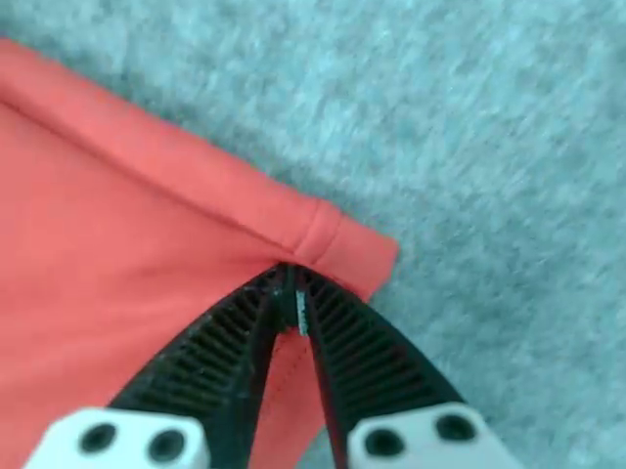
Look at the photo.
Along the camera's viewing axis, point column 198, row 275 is one hundred twenty-six millimetres out.
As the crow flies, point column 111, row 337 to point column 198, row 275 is thirty-three millimetres.
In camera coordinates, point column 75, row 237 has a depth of one hundred twenty-one millimetres.
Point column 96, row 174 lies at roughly one hundred sixteen millimetres from the camera.
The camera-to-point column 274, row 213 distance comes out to one hundred sixteen millimetres.
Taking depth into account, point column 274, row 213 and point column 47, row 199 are sixty millimetres apart.
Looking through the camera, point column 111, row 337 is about one hundred thirty-one millimetres away.
